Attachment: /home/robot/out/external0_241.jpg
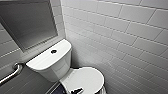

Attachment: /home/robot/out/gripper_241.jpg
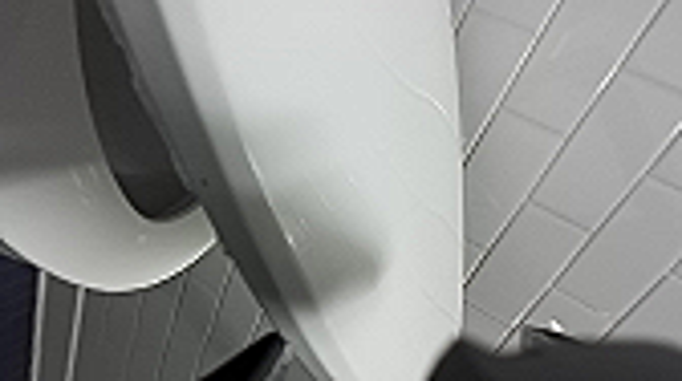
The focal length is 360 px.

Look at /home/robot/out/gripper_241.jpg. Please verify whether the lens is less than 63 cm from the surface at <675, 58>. yes
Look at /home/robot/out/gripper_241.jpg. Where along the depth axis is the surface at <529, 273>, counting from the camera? 40.9 cm
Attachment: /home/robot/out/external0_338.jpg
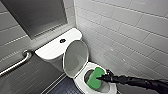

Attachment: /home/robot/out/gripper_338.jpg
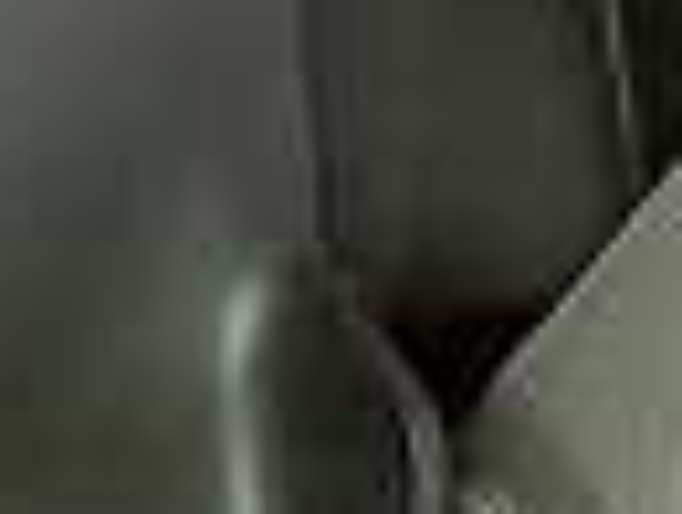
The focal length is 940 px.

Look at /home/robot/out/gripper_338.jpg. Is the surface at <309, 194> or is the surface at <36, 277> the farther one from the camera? the surface at <309, 194>
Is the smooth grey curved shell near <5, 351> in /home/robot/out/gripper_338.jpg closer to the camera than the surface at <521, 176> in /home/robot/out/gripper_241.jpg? yes
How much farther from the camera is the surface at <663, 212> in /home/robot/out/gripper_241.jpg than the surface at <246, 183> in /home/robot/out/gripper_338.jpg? 8.4 cm
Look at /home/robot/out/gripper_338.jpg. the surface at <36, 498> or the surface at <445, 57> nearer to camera the surface at <36, 498>
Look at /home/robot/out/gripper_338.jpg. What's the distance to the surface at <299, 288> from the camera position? 26.2 cm
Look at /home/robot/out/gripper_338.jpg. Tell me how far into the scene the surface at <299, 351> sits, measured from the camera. 25.6 cm
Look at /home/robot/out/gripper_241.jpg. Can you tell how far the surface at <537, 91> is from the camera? 36.7 cm
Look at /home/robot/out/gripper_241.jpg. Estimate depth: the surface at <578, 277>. 39.1 cm
